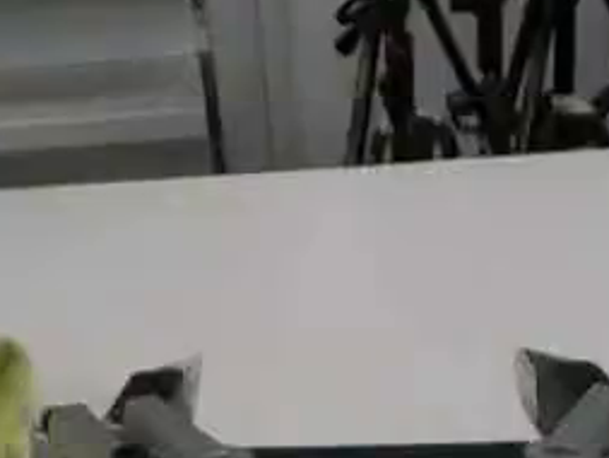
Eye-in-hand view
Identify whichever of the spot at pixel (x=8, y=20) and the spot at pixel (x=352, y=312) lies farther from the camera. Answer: spot at pixel (x=8, y=20)
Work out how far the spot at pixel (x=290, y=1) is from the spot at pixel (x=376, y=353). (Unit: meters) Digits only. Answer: 1.30
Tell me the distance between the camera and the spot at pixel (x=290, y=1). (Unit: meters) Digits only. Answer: 1.59
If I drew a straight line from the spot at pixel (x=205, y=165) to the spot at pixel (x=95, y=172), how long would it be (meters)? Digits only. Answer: 0.21
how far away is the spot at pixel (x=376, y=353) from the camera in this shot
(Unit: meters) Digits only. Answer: 0.41
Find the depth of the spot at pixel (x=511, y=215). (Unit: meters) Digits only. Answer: 0.55
